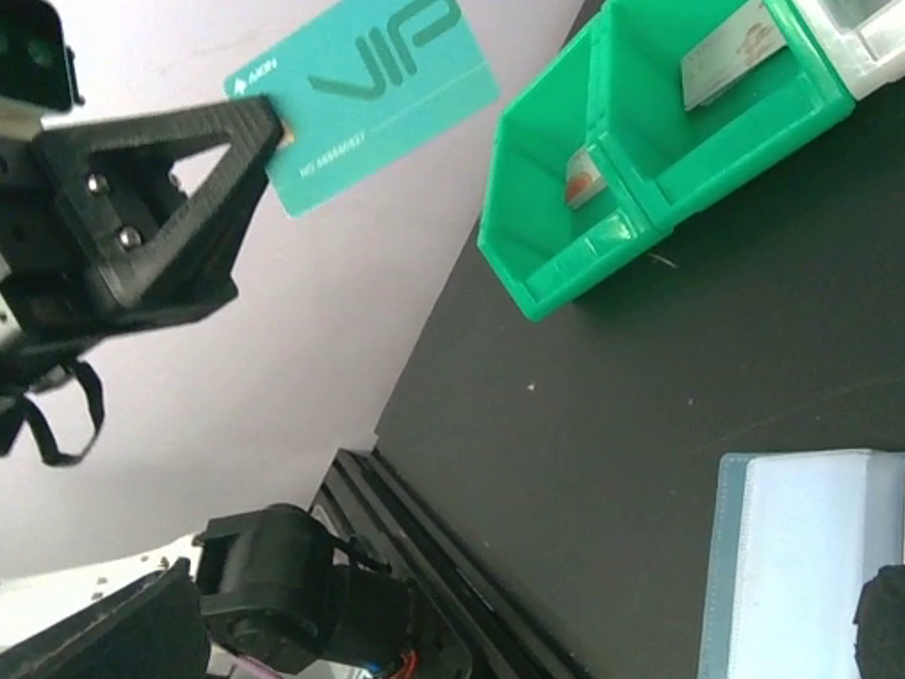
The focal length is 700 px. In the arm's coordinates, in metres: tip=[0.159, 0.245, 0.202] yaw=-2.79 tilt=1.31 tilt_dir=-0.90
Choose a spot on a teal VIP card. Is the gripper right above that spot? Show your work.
Teal VIP card: pixel (385, 70)
Going straight down, the gripper lands: right of the image
Gap right in the image ≈ -0.041 m
Gap up in the image ≈ 0.181 m
Image right, in the arm's axes = (cos(yaw), sin(yaw)) = (cos(-2.79), sin(-2.79)) = (-0.939, -0.344)
Image up, in the arm's axes = (-sin(yaw), cos(yaw)) = (0.344, -0.939)
Move = gap right * image right + gap up * image up = -0.041 * (-0.939, -0.344) + 0.181 * (0.344, -0.939) = (0.101, -0.156) m
Target = tip + move = (0.159, 0.245) + (0.101, -0.156) = (0.260, 0.089) m
Distance to move = sqrt(0.101^2 + (-0.156)^2) = 0.186 m
Lined up (within 0.02 m)? 0.186 >= 0.02, so no
